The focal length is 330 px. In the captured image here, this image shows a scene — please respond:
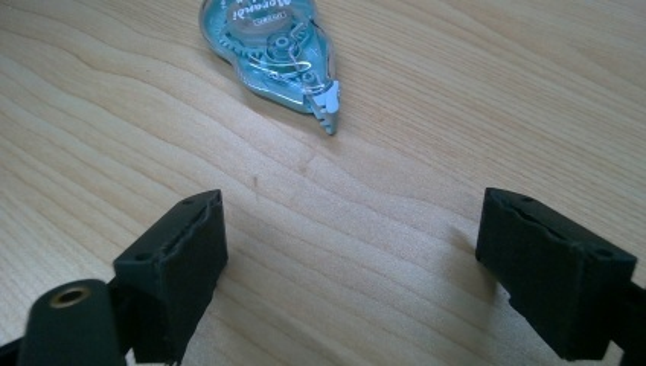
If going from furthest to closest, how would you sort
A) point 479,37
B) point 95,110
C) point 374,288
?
point 479,37
point 95,110
point 374,288

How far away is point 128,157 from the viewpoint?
12.1cm

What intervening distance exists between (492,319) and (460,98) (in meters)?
0.085

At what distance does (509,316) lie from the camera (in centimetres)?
9.4

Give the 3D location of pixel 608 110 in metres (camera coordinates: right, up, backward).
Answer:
(0.115, 0.029, -0.132)

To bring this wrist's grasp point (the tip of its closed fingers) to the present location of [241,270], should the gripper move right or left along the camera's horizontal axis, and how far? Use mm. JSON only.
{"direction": "left", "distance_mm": 34}

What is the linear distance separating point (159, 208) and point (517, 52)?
0.533 ft

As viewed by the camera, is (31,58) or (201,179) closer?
(201,179)

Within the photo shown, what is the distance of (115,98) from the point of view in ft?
0.443

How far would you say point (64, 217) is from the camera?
10.9 centimetres

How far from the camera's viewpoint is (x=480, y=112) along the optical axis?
0.433 ft

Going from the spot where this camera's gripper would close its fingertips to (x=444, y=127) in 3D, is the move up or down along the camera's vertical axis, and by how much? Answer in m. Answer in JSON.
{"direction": "up", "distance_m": 0.028}

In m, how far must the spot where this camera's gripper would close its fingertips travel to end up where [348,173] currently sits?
0.011

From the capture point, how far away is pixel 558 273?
6.2 cm

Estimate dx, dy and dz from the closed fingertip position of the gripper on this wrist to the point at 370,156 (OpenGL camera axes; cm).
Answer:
(0.9, 1.6, -0.9)

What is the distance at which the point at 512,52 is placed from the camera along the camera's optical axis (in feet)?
0.488

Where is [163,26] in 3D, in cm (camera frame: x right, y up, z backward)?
(-7.6, 7.5, -15.7)

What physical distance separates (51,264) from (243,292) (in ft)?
0.199

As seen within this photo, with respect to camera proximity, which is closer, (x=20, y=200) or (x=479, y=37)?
(x=20, y=200)

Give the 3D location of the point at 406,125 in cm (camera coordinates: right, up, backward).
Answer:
(3.2, 2.2, -12.8)

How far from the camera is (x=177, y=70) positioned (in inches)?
5.61

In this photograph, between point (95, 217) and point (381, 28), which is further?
point (381, 28)

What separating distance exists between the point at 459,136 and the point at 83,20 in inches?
7.17

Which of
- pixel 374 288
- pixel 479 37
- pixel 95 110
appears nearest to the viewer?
pixel 374 288

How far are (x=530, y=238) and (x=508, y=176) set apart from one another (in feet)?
0.182

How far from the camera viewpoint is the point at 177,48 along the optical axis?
150 mm

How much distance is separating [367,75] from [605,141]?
0.095 m
